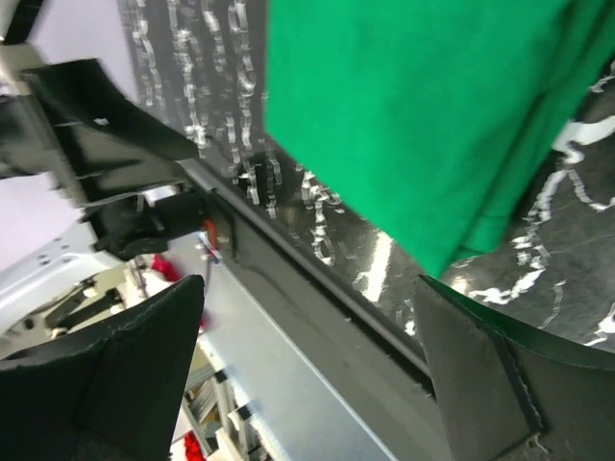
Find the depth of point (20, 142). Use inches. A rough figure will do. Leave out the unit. 11
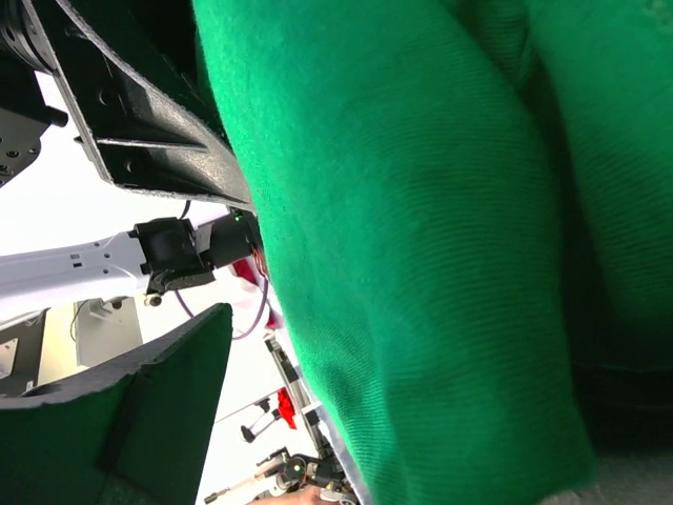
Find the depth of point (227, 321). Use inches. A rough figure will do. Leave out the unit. 6
